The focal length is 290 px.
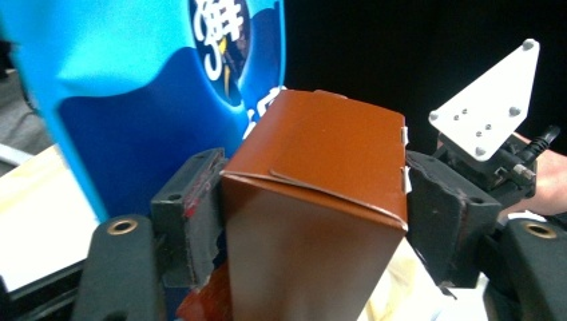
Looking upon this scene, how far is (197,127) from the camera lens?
0.105 metres

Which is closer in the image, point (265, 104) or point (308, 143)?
point (308, 143)

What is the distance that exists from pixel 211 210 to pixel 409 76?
763mm

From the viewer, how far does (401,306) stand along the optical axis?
24.4cm

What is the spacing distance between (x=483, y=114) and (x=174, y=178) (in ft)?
0.708

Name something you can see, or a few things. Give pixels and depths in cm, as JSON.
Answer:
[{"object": "brown cardboard box", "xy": [314, 201], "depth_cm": 7.3}]

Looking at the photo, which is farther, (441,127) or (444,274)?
(441,127)

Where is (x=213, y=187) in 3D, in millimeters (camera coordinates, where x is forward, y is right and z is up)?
(76, -18, -7)

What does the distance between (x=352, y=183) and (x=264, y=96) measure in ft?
0.367

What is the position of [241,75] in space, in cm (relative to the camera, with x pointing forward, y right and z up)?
(14.9, -2.2, 4.4)

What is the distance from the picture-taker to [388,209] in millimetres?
72

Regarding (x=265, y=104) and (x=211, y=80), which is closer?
(x=211, y=80)

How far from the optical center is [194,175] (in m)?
0.076

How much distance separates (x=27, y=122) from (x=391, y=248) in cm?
186.7

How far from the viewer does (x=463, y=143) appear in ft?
0.676

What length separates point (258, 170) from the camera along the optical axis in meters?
0.078

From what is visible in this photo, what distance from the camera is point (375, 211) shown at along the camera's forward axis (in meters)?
0.072

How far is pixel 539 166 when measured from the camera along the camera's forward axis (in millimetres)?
247
